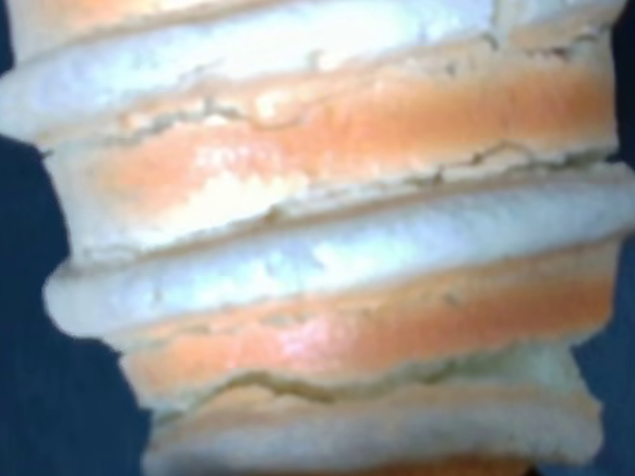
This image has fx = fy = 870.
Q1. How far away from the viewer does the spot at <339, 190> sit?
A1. 7.9 cm

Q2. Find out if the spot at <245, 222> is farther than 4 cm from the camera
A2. yes

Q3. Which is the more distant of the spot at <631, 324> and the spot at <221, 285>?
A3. the spot at <631, 324>

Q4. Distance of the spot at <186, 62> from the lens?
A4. 7.6 cm

